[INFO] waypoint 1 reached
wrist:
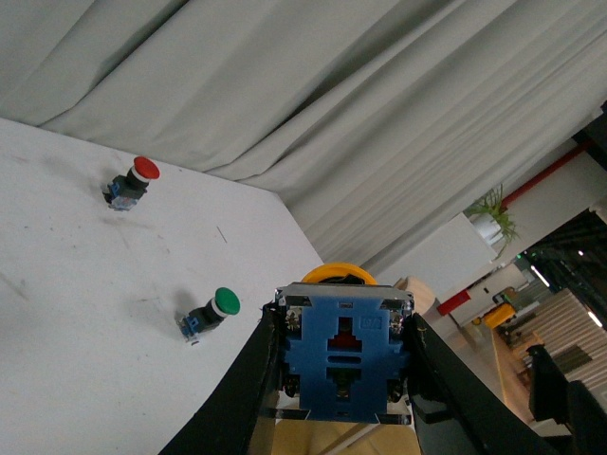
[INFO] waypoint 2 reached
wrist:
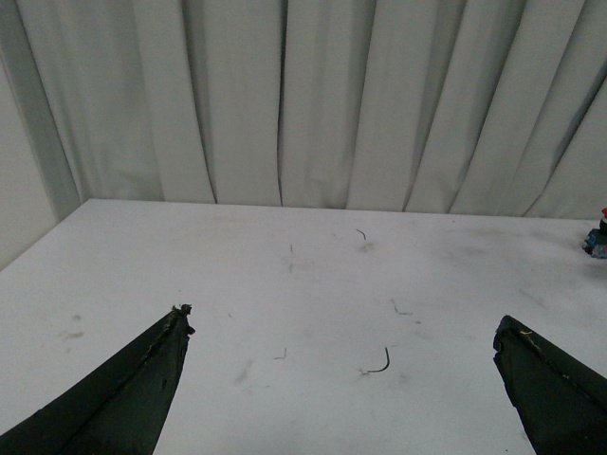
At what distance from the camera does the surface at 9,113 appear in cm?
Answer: 52.3 cm
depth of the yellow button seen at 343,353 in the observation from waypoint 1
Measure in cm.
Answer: 8.9 cm
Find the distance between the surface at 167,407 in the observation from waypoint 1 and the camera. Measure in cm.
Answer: 38.9 cm
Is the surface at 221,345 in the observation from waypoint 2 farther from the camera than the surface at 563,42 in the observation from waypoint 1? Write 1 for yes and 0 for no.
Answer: 0
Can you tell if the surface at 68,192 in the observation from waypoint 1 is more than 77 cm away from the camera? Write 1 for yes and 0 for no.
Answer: 0
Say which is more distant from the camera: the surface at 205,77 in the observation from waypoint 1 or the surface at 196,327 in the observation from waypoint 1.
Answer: the surface at 205,77 in the observation from waypoint 1
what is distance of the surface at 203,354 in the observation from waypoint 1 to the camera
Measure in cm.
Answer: 47.3 cm
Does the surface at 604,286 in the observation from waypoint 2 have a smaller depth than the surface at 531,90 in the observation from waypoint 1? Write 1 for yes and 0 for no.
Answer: 1
